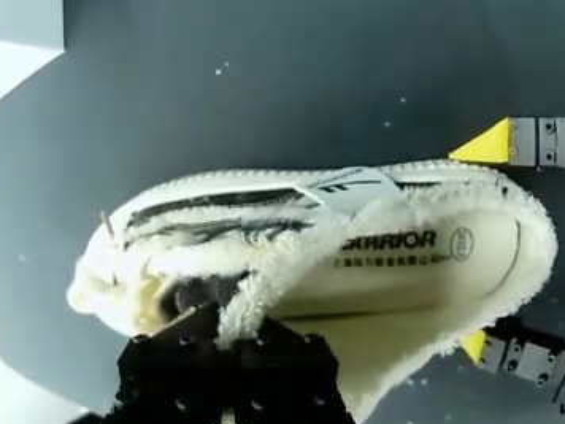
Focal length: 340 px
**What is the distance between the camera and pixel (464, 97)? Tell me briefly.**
Maybe 0.153 metres.

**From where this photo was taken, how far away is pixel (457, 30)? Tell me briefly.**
0.145 metres, roughly.

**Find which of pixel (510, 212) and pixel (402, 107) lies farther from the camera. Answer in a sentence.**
Pixel (402, 107) sits farther back.

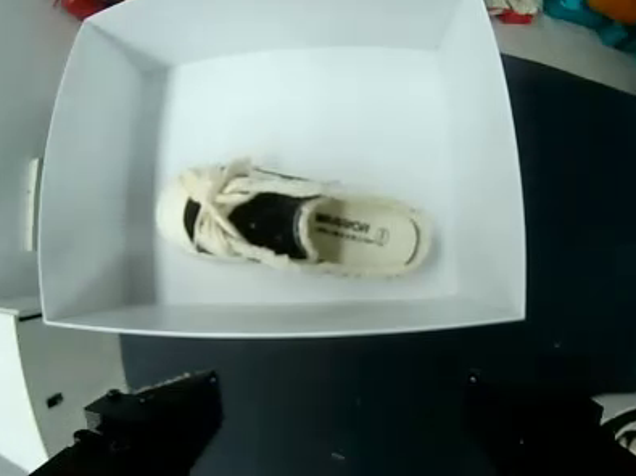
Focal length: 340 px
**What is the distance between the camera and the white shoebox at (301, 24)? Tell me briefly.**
Maybe 0.310 metres.

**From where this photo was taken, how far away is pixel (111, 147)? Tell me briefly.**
0.320 metres, roughly.

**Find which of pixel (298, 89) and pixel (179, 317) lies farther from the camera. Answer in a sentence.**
Pixel (298, 89) sits farther back.

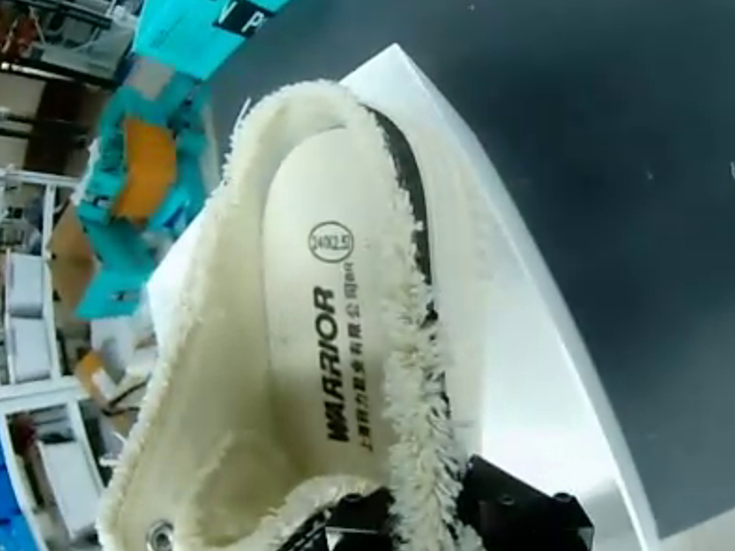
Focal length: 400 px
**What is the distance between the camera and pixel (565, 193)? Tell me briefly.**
Maybe 0.275 metres.

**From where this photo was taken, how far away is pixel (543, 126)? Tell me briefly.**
0.288 metres, roughly.

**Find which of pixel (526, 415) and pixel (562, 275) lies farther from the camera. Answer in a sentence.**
Pixel (562, 275) sits farther back.

